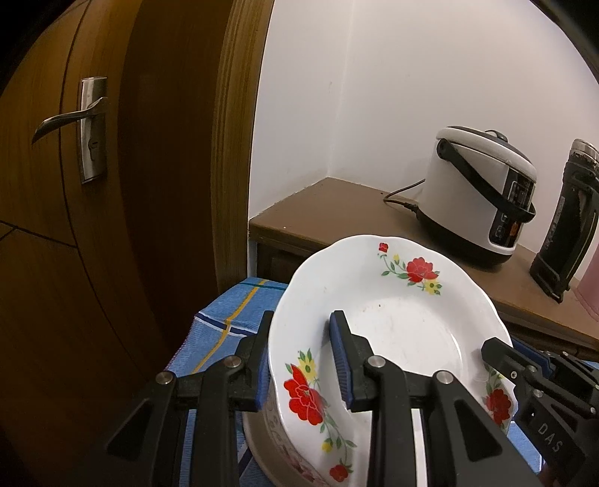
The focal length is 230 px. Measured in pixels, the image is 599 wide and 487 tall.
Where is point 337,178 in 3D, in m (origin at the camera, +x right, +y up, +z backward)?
(0.104, 0.230, -0.632)

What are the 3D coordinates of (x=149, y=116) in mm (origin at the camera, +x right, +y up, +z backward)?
(-184, 172, -194)

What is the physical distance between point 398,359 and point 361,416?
47 millimetres

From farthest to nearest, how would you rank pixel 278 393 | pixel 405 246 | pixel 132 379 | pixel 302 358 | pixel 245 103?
pixel 132 379 → pixel 245 103 → pixel 405 246 → pixel 302 358 → pixel 278 393

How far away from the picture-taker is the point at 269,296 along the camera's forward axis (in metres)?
0.259

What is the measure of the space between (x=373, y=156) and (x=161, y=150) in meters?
0.529

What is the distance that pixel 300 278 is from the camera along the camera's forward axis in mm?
121

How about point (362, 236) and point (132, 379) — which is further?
point (132, 379)

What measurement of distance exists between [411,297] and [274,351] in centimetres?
11.7

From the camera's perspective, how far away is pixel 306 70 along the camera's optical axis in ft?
0.942

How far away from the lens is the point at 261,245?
0.340 metres

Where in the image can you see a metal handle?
(70, 117)

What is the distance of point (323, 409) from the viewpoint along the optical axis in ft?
0.281

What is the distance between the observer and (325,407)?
0.295ft

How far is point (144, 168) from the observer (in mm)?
234

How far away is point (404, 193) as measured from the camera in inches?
22.43

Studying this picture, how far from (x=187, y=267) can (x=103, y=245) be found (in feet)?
0.558

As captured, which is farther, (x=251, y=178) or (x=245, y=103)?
(x=251, y=178)
